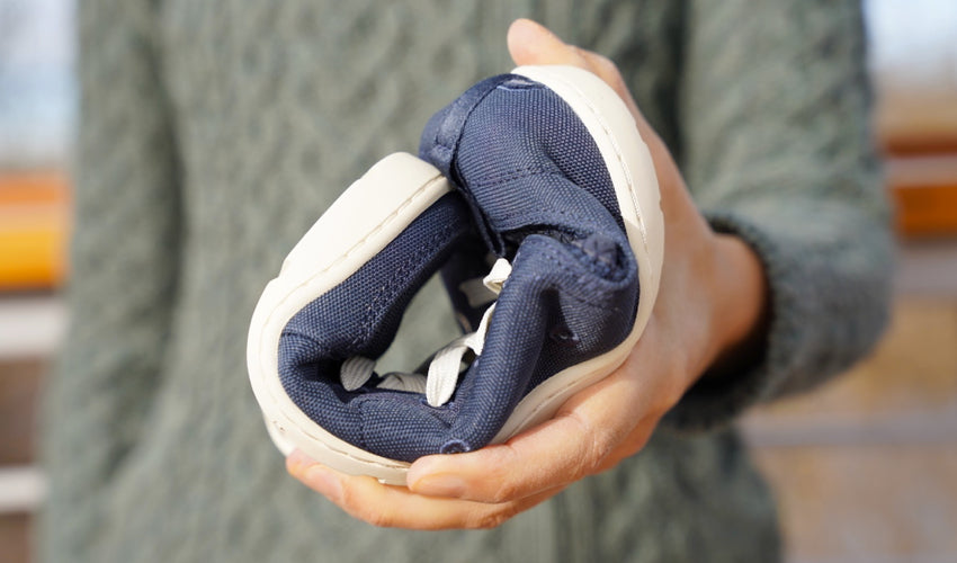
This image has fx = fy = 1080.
Please estimate the real-world length of the folded shoe located at (508, 306), taking its longest visible dimension. 12.2 centimeters
Camera-to-folded shoe located at (508, 306) range? 26.3 centimeters
camera to the shoe sole located at (392, 215) distance pls 27.5 centimeters
distance from camera to the sweater cuff located at (772, 349)? 38.8 centimeters
